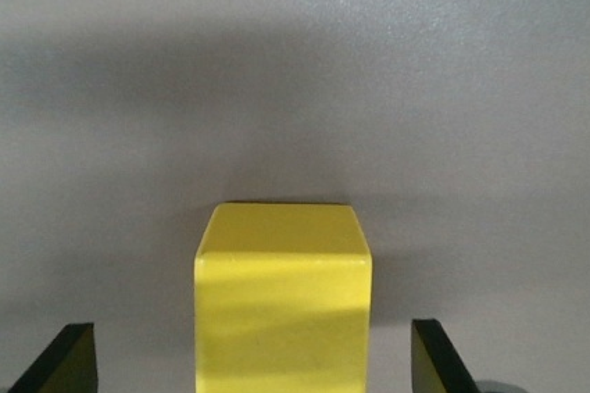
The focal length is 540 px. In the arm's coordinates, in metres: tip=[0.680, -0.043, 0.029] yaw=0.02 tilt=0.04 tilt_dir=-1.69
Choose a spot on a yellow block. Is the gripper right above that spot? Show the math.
Yellow block: pixel (283, 307)
Where the gripper would land: (254, 331)
Error right in the picture ≈ 0.009 m
Error up in the picture ≈ 0.013 m
Picture right, in the arm's axes = (cos(yaw), sin(yaw)) = (cos(0.02), sin(0.02)) = (1.000, 0.020)
Picture up, in the arm's axes = (-sin(yaw), cos(yaw)) = (-0.020, 1.000)
Move = error right · picture right + error up · picture up = 0.009 · (1.000, 0.020) + 0.013 · (-0.020, 1.000) = (0.009, 0.013) m
Goal = tip + move = (0.680, -0.043) + (0.009, 0.013) = (0.689, -0.030) m
Distance to move = √(0.009² + 0.013²) = 0.016 m
Lined up (within 0.02 m)? 0.016 < 0.02, so yes
